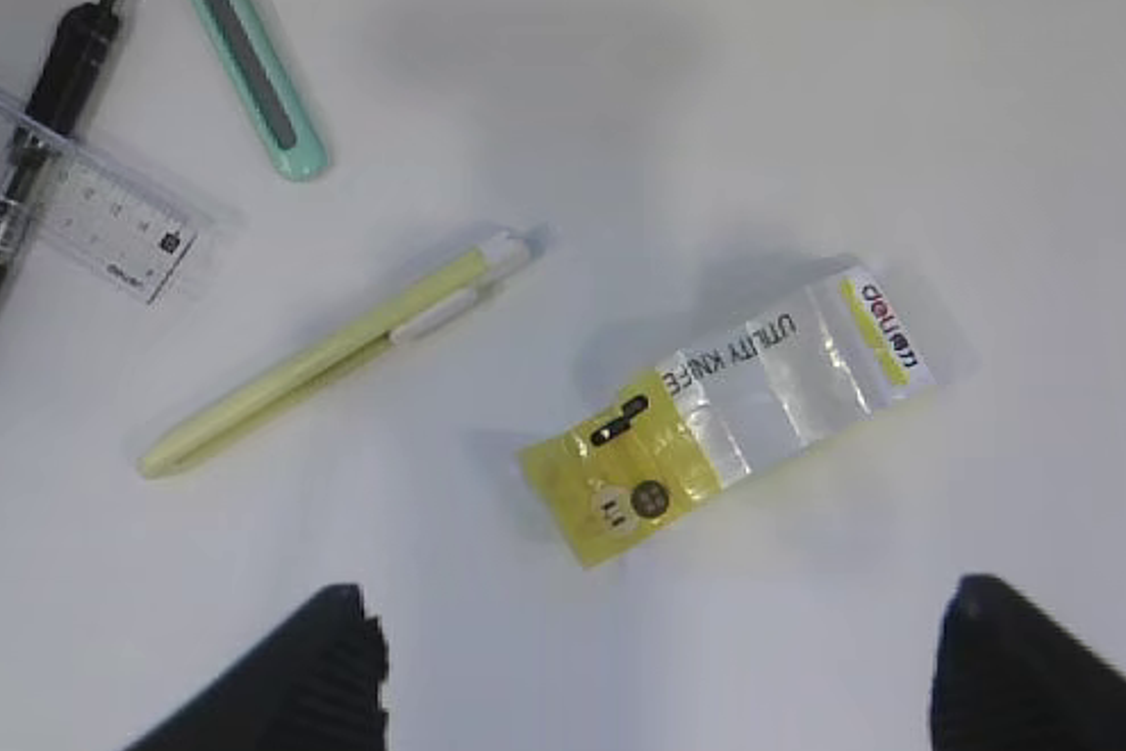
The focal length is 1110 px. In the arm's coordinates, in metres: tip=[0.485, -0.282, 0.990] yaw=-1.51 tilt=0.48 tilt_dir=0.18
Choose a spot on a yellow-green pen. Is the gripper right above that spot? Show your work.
Yellow-green pen: at (451, 290)
Spot straight below the gripper: (677, 505)
Gap right in the image ≈ -0.065 m
Gap up in the image ≈ 0.062 m
Image right, in the arm's axes = (cos(yaw), sin(yaw)) = (cos(-1.51), sin(-1.51)) = (0.061, -0.998)
Image up, in the arm's axes = (-sin(yaw), cos(yaw)) = (0.998, 0.061)
Move = gap right × image right + gap up × image up = -0.065 × (0.061, -0.998) + 0.062 × (0.998, 0.061) = (0.058, 0.069) m
Goal = tip + move = (0.485, -0.282) + (0.058, 0.069) = (0.543, -0.213) m
Distance to move = √(0.058² + 0.069²) = 0.090 m
Lined up (within 0.02 m)? 0.090 ≥ 0.02, so no
